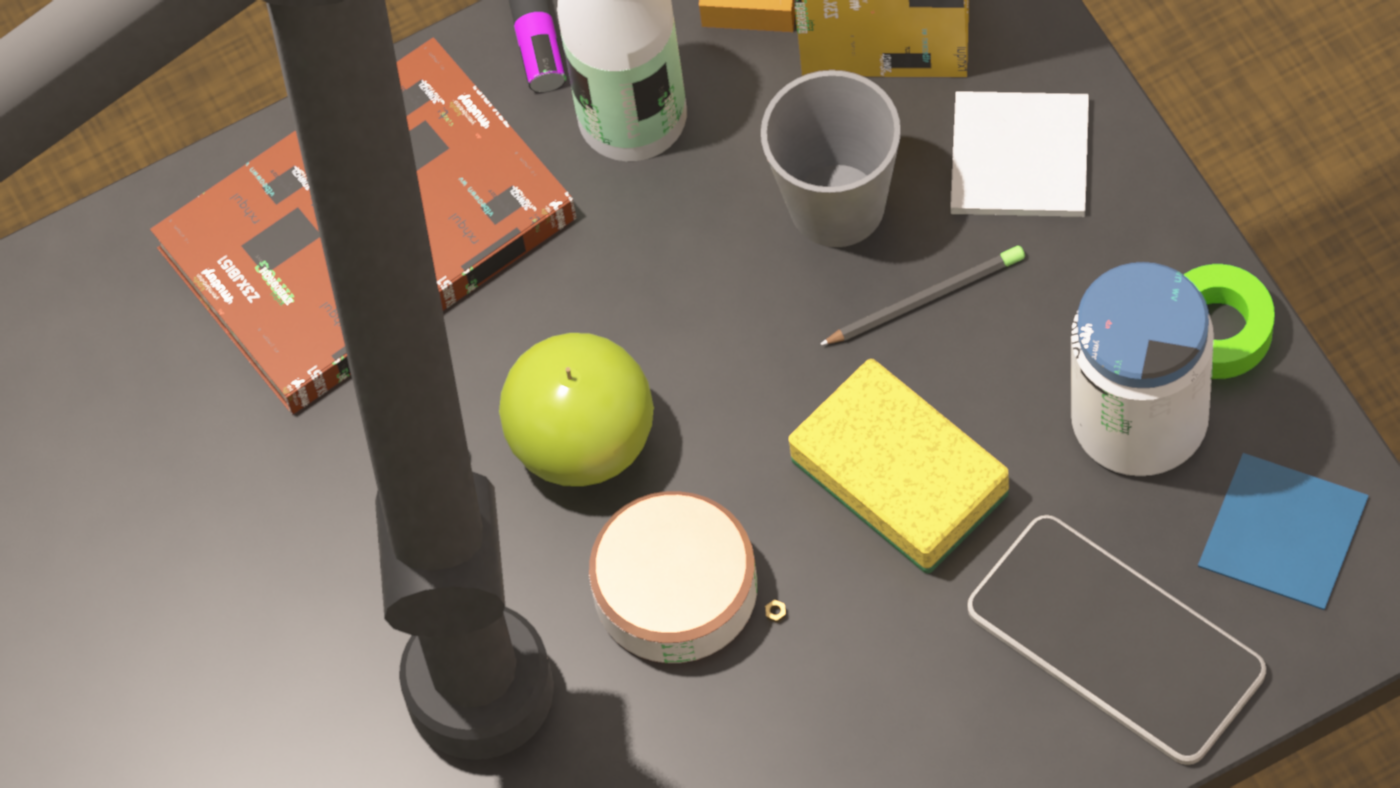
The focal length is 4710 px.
Question: camera to the tile at pixel (1283, 531) distance pls
Report lengths in meters. Answer in JSON.
Answer: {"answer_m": 2.4}

Question: From the camera's point of view, is the cup at pixel (832, 154) more than 6 m away? Answer in JSON.
Answer: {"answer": false}

Question: distance from camera to the book at pixel (277, 246), in meters? Answer in JSON.
Answer: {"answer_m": 2.5}

Question: Looking at this photo, what's the depth of the surface at (616, 443), in meters? Answer in JSON.
Answer: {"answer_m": 2.4}

Question: For the log: distance between the cup at pixel (832, 154) and the tile at pixel (1283, 531), in meters? Answer in JSON.
Answer: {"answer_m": 0.3}

